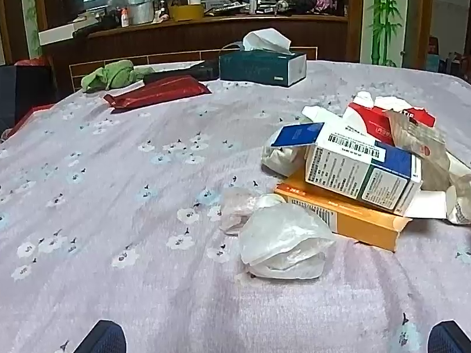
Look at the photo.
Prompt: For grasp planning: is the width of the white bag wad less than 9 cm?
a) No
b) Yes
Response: b) Yes

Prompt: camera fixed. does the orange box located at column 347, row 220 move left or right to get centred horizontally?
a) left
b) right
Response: a) left

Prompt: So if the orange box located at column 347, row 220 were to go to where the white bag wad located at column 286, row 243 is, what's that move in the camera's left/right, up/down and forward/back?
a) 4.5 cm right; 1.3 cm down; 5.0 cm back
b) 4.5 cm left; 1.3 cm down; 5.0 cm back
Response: b) 4.5 cm left; 1.3 cm down; 5.0 cm back

